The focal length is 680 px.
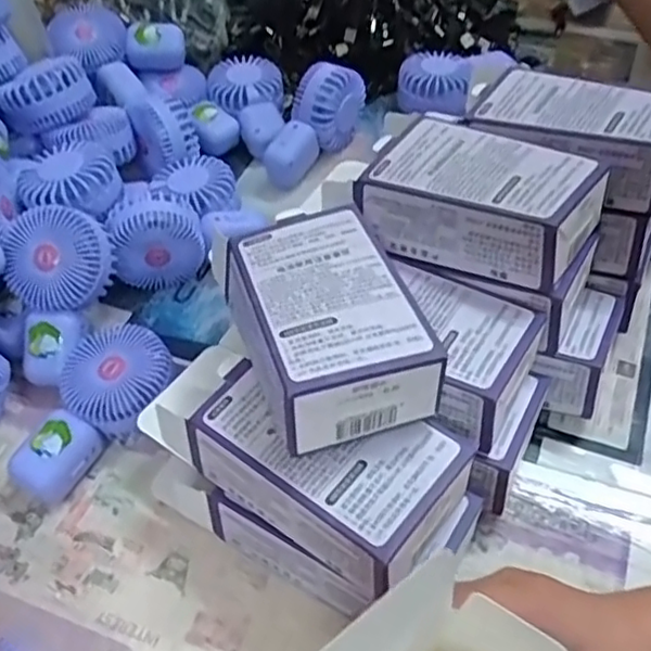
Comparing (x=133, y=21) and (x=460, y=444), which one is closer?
(x=460, y=444)

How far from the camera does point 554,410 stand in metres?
0.45

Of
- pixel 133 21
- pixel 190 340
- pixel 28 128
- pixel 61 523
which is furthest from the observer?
pixel 133 21

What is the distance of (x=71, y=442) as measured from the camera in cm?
43.2

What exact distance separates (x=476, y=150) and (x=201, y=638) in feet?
1.09

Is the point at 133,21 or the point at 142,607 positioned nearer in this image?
the point at 142,607

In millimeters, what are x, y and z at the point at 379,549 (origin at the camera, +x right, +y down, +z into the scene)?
(24, 102, 311)

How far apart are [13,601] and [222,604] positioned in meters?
0.12

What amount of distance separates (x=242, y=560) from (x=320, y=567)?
2.72 inches

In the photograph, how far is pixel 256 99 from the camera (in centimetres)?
65.2

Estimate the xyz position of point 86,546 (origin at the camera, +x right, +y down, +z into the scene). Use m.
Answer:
(-0.147, 0.136, 0.421)

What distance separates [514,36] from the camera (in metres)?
0.76

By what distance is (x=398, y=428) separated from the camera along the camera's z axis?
1.147ft

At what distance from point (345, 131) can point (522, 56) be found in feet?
0.79

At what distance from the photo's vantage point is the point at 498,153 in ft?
1.39

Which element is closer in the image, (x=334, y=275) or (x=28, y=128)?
(x=334, y=275)

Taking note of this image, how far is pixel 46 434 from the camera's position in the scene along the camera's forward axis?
0.43 meters

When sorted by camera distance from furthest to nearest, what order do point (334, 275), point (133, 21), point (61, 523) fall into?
point (133, 21)
point (61, 523)
point (334, 275)

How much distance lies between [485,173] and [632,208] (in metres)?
0.10

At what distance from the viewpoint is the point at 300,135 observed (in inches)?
23.88

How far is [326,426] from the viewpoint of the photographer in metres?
0.33

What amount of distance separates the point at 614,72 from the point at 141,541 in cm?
65.4

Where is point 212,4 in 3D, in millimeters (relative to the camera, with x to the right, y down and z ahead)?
(-116, -327, 697)
